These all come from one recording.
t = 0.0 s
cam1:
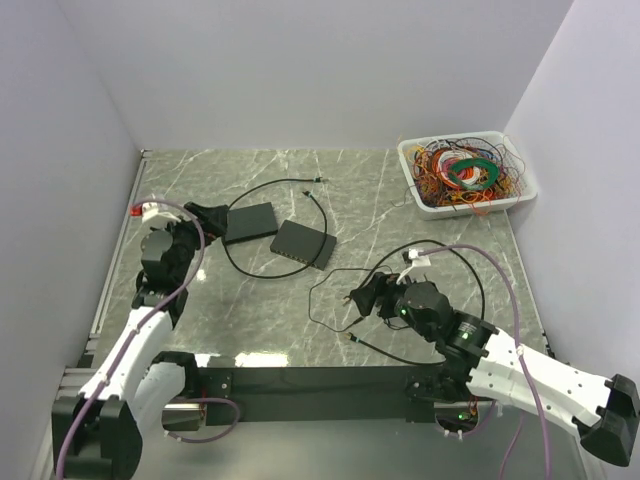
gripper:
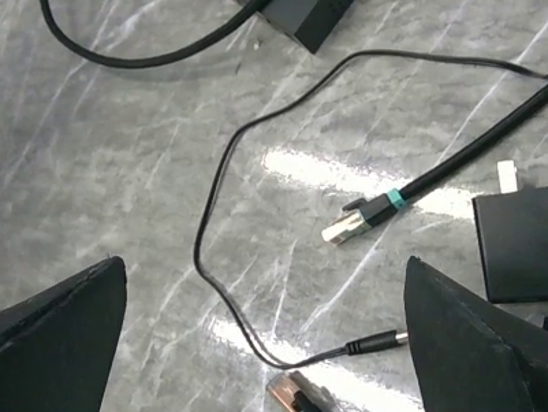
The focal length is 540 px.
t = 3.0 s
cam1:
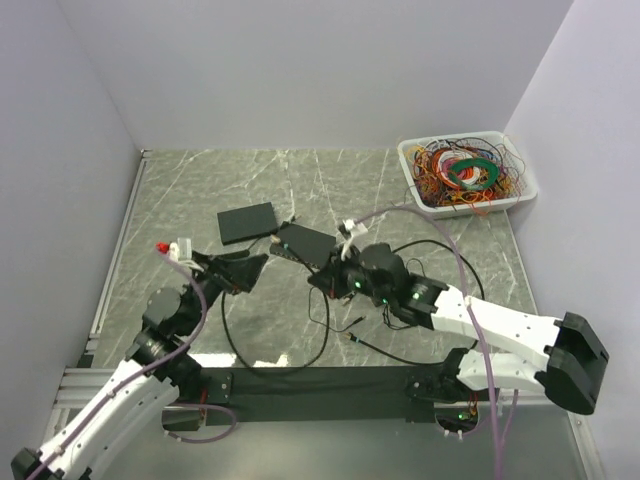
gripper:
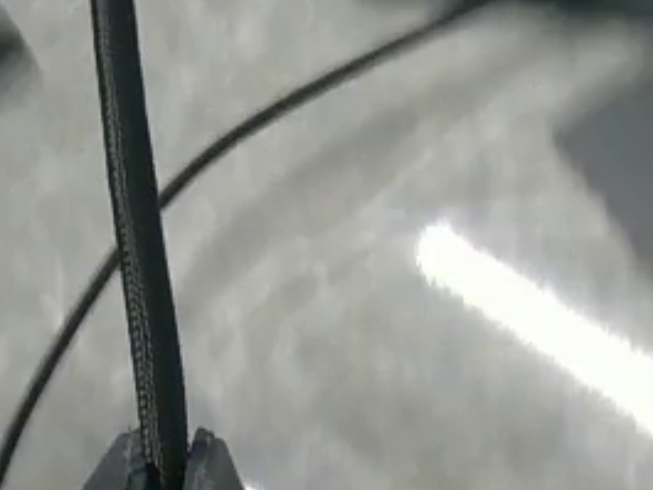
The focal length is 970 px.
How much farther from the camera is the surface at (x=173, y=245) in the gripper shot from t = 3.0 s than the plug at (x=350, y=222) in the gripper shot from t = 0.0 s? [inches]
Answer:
7.2 in
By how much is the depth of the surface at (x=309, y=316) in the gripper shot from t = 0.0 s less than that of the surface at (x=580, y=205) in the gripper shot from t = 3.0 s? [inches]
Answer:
3.8 in
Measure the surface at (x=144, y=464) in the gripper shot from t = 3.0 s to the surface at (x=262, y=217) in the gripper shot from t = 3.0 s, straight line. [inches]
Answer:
12.4 in
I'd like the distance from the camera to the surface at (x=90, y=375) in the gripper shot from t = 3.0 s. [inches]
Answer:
17.4 in
